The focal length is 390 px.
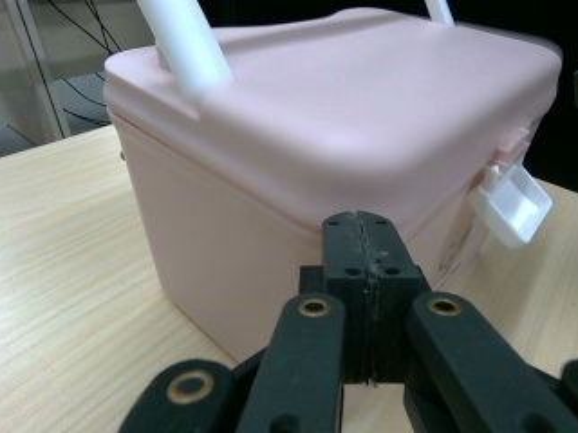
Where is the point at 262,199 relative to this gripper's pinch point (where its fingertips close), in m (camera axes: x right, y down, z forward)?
(-0.027, -0.012, 0.001)

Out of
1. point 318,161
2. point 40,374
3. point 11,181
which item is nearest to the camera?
point 318,161

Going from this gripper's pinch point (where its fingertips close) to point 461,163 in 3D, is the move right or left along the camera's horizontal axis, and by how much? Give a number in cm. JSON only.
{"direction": "right", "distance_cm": 4.0}

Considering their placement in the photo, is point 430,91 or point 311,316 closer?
point 311,316

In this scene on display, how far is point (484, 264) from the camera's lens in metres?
0.293

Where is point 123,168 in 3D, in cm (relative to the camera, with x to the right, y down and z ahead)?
(-15.5, -4.5, 38.6)

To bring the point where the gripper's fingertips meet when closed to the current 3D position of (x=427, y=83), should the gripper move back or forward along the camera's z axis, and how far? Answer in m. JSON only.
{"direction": "forward", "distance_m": 0.037}

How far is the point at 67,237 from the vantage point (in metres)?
0.304

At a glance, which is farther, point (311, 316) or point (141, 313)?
point (141, 313)

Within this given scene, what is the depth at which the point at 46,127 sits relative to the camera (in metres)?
1.478

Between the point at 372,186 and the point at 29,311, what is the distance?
0.801ft

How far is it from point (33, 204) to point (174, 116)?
0.842 ft

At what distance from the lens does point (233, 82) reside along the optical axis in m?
0.129

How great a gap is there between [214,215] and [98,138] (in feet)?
1.103

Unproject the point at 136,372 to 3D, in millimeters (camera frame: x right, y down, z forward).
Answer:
(-82, 84, 219)

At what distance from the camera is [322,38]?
0.194 meters

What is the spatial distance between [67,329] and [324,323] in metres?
0.227

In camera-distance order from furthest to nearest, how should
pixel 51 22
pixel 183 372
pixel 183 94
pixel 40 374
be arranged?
1. pixel 51 22
2. pixel 40 374
3. pixel 183 94
4. pixel 183 372

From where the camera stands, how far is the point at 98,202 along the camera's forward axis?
1.117 ft

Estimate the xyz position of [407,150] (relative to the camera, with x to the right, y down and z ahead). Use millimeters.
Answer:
(30, -17, 96)

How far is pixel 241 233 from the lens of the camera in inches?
5.61

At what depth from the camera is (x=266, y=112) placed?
105 millimetres

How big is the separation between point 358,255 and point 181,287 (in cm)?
16.8

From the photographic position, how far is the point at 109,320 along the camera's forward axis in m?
0.246

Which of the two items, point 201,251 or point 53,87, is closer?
point 201,251

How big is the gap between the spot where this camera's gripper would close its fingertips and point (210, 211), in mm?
66

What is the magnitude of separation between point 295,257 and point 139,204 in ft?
0.405
